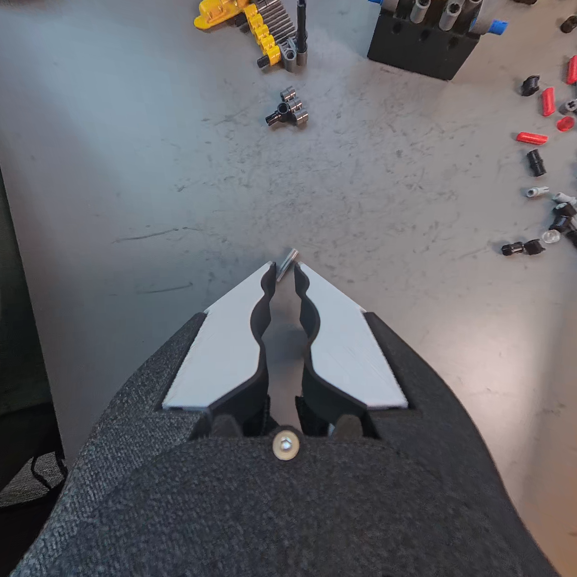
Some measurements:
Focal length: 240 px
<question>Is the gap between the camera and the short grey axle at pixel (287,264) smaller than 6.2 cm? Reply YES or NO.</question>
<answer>NO</answer>
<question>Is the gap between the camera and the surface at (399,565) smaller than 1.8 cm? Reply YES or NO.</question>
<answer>NO</answer>
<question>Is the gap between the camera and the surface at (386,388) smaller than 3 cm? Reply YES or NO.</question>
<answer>NO</answer>
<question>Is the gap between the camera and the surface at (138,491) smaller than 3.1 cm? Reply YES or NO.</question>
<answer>NO</answer>
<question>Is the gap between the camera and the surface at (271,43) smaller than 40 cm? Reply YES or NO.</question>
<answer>YES</answer>
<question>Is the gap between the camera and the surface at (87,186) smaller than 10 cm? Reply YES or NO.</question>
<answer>NO</answer>
